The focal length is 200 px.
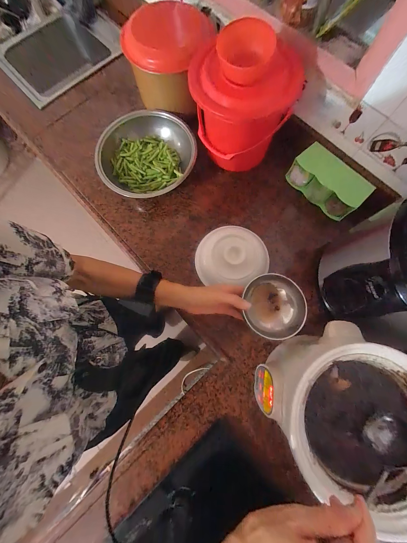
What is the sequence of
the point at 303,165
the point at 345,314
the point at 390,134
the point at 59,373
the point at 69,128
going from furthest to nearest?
the point at 69,128 > the point at 303,165 > the point at 390,134 > the point at 345,314 > the point at 59,373

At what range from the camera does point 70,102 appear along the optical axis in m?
0.651

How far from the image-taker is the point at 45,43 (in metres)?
0.918

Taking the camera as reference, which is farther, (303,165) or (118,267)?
(303,165)

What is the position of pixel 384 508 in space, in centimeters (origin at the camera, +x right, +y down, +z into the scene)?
(24.7, 32.2, 27.7)

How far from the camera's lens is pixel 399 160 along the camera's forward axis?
46.3 cm

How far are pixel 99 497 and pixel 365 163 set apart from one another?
1.033 m

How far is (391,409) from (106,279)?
525 mm

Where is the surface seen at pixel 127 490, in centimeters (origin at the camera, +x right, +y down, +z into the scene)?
(-16.9, 48.8, 45.4)

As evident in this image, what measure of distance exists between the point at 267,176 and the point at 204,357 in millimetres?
997

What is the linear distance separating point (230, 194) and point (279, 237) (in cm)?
19.3

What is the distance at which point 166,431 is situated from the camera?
1.559 feet

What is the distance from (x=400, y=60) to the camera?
360 mm

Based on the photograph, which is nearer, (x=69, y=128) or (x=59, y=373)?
(x=59, y=373)

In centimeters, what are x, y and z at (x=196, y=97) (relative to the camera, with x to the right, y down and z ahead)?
(-1.3, -35.5, 41.5)

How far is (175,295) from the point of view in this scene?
1.255 ft

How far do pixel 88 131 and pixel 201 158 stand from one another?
369 mm

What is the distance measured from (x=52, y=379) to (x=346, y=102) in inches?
29.28

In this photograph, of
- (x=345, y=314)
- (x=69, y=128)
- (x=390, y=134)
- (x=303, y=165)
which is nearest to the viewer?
(x=345, y=314)

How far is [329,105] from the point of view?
19.04 inches

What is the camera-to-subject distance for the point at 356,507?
0.651 feet

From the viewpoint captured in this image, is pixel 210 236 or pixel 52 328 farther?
pixel 210 236

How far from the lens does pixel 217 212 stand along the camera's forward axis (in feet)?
1.960
